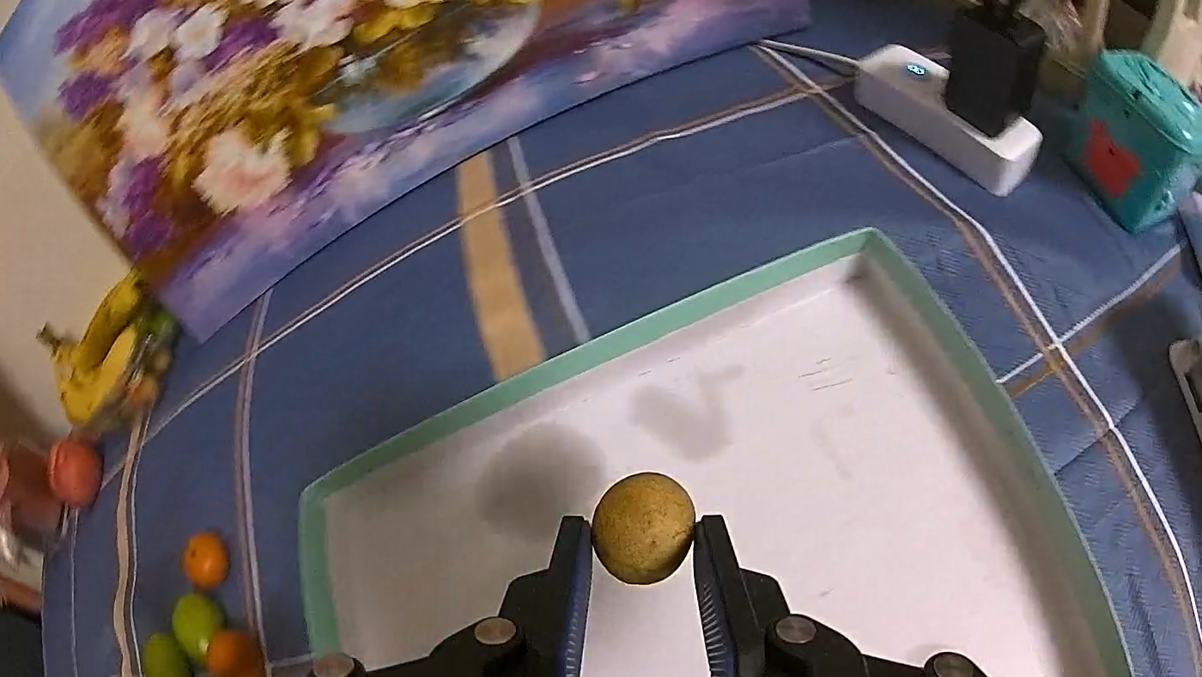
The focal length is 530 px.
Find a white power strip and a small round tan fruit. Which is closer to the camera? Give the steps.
White power strip: at (940, 107), depth ≈ 22.5 cm
Small round tan fruit: at (644, 528), depth ≈ 11.6 cm
Depths: 11.6 < 22.5
Answer: small round tan fruit
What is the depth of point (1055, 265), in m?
0.196
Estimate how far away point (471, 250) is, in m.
0.287
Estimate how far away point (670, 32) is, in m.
0.309
